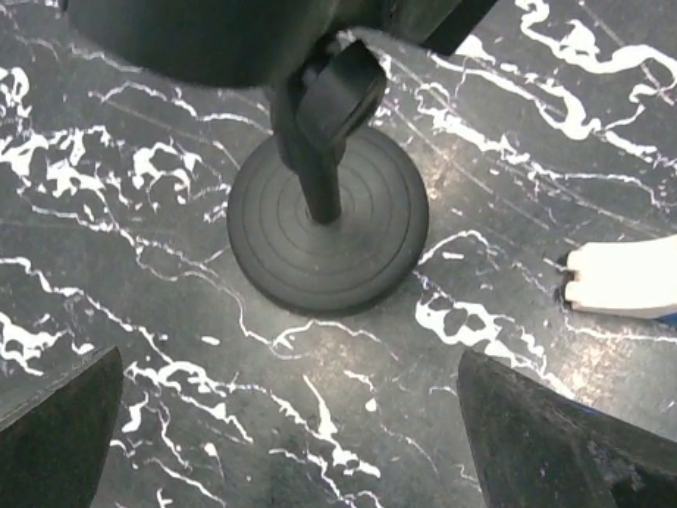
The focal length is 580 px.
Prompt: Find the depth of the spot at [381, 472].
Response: 293 millimetres

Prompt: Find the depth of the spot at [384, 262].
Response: 308 millimetres

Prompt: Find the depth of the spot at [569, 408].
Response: 104 millimetres

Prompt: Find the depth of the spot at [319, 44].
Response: 135 millimetres

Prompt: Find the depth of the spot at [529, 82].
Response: 335 millimetres

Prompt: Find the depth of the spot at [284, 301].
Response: 312 millimetres

